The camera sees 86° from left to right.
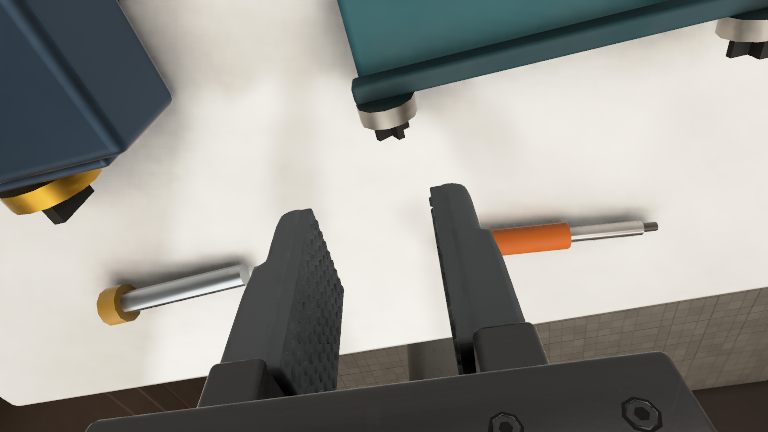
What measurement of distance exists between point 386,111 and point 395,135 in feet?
0.056

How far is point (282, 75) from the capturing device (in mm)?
214

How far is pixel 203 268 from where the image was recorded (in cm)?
30.0

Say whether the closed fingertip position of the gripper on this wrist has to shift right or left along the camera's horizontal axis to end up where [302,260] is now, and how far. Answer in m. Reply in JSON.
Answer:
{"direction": "left", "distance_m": 0.020}

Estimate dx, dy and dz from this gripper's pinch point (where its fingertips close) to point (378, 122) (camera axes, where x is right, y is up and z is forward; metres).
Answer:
(-0.002, 0.048, 0.041)

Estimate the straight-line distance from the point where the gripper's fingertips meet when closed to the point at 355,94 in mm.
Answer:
76

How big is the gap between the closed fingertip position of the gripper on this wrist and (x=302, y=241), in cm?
3.0

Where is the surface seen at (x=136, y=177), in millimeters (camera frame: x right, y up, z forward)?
(-151, 23, 251)

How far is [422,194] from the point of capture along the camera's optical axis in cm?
26.3

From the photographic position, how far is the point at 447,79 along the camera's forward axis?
17.2cm

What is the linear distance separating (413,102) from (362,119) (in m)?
0.023

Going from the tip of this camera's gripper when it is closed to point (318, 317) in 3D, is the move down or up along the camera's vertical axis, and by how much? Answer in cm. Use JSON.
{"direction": "down", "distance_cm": 1.8}

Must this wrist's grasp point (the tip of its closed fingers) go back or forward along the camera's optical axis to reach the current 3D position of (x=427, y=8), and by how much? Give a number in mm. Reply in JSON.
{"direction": "forward", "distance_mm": 33}

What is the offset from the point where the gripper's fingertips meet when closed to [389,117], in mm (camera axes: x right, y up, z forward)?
(3, 50, 39)

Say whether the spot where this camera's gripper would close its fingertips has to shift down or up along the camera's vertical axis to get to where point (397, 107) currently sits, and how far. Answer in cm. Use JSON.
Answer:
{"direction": "up", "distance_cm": 5.3}

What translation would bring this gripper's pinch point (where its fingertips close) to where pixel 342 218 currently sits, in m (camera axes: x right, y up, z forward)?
(-0.027, 0.007, 0.143)

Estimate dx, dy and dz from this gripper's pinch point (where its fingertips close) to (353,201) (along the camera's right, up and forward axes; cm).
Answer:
(-1.9, 1.8, 13.4)

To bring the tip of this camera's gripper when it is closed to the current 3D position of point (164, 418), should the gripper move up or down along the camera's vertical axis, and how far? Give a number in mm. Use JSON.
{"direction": "down", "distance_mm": 25}

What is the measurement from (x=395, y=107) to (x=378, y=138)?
2.0 centimetres

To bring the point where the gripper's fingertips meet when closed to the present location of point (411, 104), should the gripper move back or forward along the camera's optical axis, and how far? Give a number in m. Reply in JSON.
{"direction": "forward", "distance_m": 0.042}
